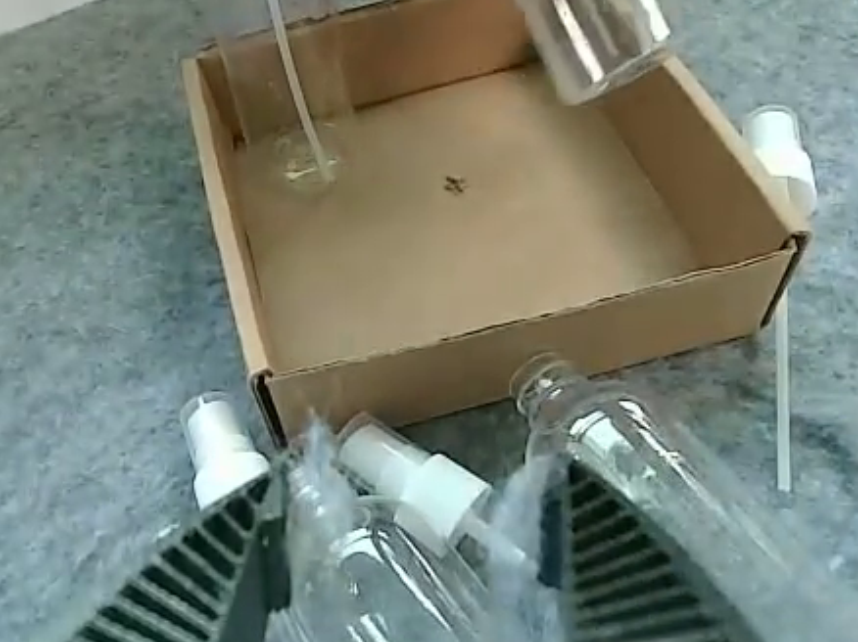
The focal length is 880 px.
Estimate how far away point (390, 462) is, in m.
0.24
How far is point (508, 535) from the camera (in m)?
0.23
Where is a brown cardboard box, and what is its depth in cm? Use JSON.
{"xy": [500, 224], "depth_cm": 30.4}
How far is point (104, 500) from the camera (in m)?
0.26
